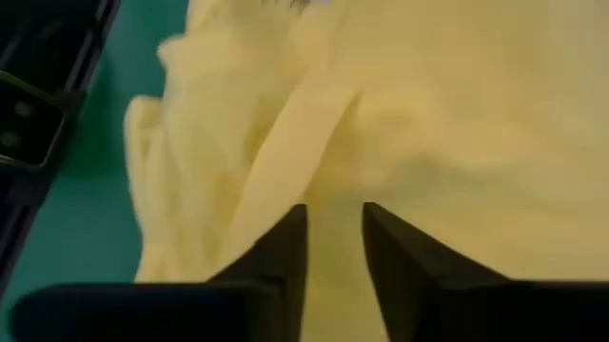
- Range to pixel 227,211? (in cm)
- 14.8 centimeters.
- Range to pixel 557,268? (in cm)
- 13.8 centimeters.
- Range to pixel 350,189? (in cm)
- 15.5 centimeters.
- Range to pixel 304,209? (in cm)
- 10.0 centimeters.
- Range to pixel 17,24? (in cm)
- 17.8 centimeters.
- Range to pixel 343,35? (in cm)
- 18.3 centimeters.
